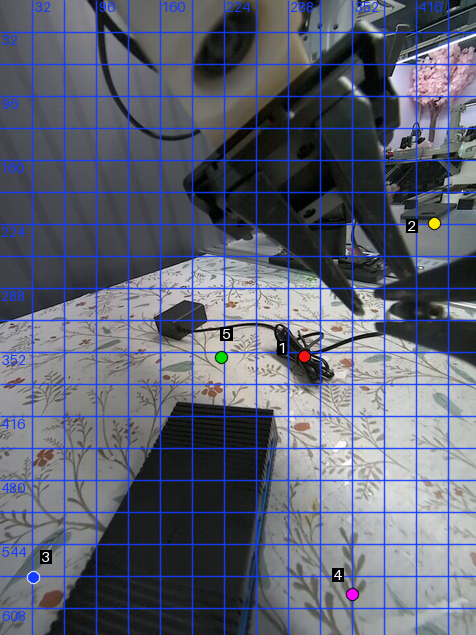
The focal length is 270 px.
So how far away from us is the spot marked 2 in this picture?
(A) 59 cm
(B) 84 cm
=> A
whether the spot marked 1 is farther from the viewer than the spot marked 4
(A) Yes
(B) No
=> A
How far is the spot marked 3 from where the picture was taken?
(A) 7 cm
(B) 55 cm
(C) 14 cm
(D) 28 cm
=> C
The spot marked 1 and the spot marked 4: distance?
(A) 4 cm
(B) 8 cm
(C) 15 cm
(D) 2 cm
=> C
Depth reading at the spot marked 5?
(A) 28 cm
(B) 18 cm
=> A
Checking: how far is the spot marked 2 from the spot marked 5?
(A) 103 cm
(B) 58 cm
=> B
